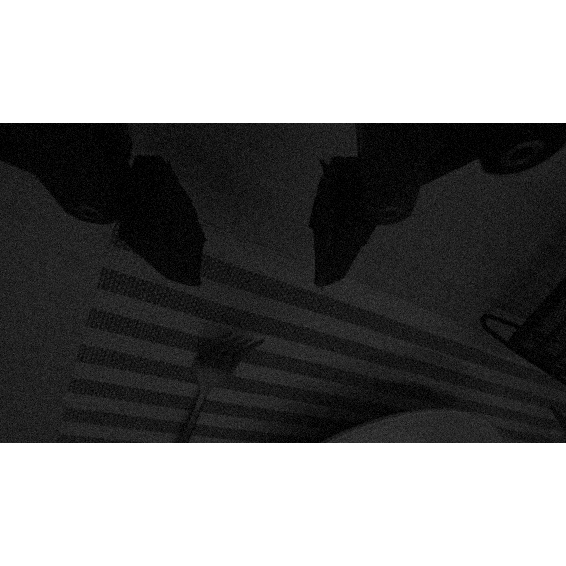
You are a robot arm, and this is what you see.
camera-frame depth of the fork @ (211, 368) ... 0.17 metres
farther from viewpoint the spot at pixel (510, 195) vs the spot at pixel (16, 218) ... the spot at pixel (510, 195)
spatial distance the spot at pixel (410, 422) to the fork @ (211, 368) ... 0.12 metres
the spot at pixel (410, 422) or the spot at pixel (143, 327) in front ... the spot at pixel (143, 327)
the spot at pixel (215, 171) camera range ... 0.12 metres
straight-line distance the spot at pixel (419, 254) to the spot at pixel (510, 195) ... 0.06 metres
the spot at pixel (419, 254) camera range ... 0.16 metres
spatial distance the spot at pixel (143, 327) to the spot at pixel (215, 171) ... 0.09 metres
